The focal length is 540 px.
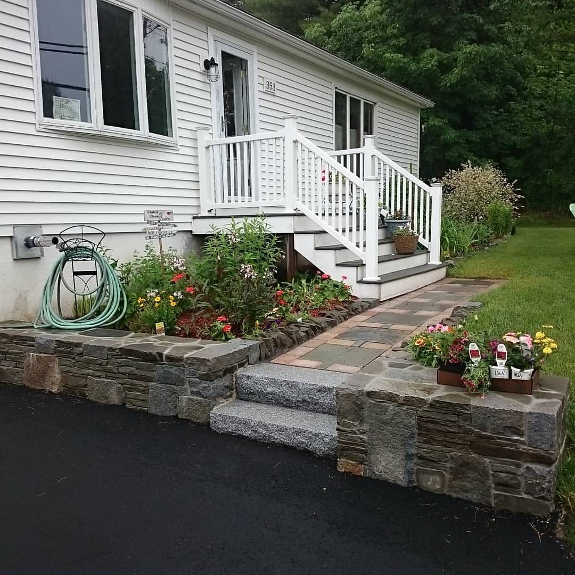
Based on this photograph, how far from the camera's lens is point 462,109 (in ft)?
58.3

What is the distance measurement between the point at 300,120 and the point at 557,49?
14842 millimetres

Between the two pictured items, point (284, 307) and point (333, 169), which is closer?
point (284, 307)

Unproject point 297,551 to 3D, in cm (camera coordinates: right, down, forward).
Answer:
(4, 97, 198)

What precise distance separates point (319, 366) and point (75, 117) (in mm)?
3259

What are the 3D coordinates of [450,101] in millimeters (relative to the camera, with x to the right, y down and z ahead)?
(5194, -5922, 17094)

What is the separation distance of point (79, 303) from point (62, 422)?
173 cm

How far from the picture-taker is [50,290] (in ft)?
13.9

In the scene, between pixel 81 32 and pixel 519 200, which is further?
pixel 519 200

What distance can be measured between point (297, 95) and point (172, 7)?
268 centimetres

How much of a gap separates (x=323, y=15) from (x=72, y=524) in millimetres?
21569

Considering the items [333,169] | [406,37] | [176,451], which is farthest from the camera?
[406,37]

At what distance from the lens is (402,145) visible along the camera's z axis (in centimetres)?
1180

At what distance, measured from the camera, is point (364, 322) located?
455 centimetres

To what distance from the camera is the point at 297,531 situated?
6.89ft

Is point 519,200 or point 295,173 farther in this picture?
point 519,200

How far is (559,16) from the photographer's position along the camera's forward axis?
17891mm

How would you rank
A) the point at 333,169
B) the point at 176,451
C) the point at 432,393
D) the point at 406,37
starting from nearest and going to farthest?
1. the point at 432,393
2. the point at 176,451
3. the point at 333,169
4. the point at 406,37

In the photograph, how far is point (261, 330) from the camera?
12.4 ft

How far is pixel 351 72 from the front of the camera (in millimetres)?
9188

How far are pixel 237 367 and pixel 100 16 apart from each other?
374cm

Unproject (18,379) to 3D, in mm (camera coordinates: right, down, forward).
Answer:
(-1954, 671, 3898)

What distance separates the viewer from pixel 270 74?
293 inches
